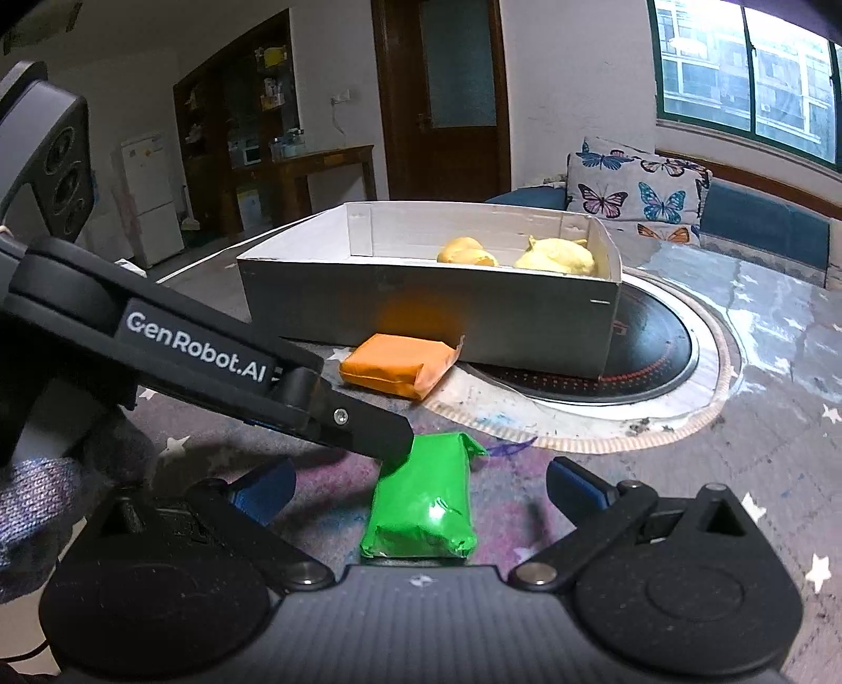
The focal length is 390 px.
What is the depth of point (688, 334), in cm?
28.3
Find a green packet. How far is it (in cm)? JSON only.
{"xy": [421, 505], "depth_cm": 13.2}
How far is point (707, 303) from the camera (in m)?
0.323
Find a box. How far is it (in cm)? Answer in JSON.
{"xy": [421, 306], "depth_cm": 25.2}
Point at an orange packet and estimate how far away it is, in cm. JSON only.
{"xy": [396, 365], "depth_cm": 23.0}
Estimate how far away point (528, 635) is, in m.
0.042
